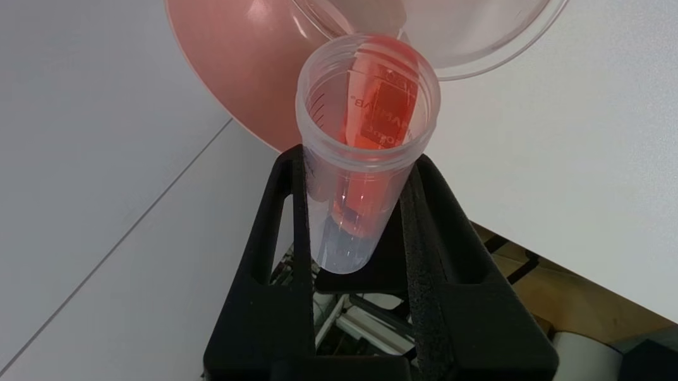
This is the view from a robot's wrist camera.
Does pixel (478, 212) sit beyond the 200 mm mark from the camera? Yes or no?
yes
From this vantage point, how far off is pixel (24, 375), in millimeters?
roughly 349 mm
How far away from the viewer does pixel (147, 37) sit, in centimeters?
roughly 29.6 cm
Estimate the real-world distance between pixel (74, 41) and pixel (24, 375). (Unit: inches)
roughly 11.7 in
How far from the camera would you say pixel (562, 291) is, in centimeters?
roughly 229.3 cm
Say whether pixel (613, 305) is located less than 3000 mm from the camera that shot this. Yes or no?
yes
